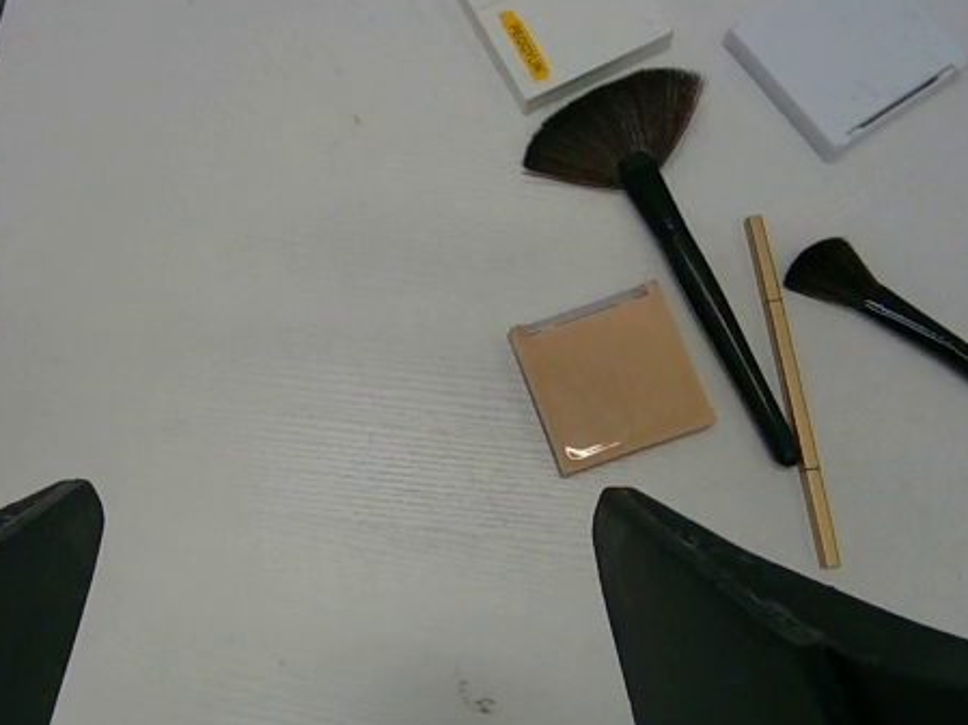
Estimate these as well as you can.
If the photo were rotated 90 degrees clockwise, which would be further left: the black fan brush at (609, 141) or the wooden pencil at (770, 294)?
the wooden pencil

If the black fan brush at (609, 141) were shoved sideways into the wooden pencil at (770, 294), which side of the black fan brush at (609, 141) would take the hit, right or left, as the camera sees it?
right

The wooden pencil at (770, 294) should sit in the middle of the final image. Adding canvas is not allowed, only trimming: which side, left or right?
left

